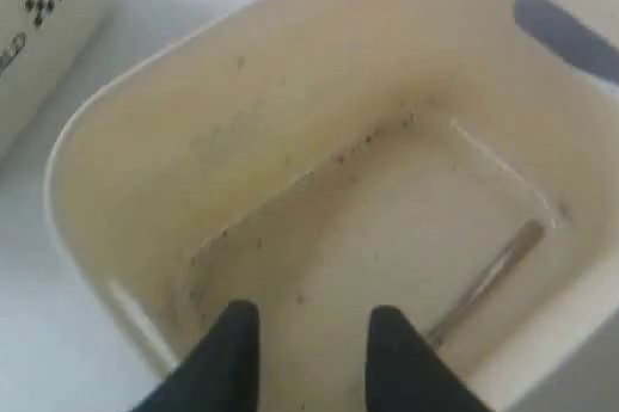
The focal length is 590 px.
Left or right: where is the triangle bin located at (98, 145) relative to the jaws? Answer in JSON. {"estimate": "left"}
how far to the slim steel utensil located at (489, 278) from the fingertips
(in cm) Answer in JSON. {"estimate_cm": 24.3}
The triangle bin located at (98, 145) — depth, in cm? Answer in JSON. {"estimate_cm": 23.8}
To center the gripper's aim on the triangle bin located at (98, 145), which vertical direction in the camera picture? Answer in JSON. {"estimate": "up"}
